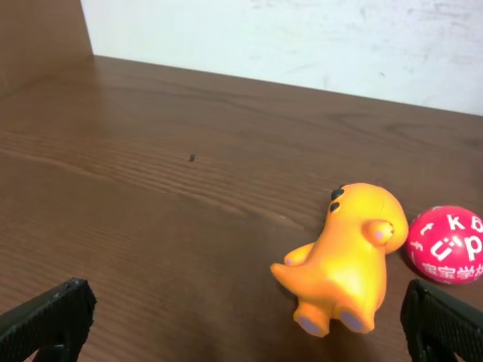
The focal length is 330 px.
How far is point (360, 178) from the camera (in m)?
0.39
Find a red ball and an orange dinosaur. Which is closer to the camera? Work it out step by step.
Red ball: pixel (451, 240), depth ≈ 24.5 cm
Orange dinosaur: pixel (332, 273), depth ≈ 21.0 cm
Comparison: 21.0 < 24.5
Answer: orange dinosaur
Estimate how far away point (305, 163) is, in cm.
41.0
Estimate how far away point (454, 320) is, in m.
0.07
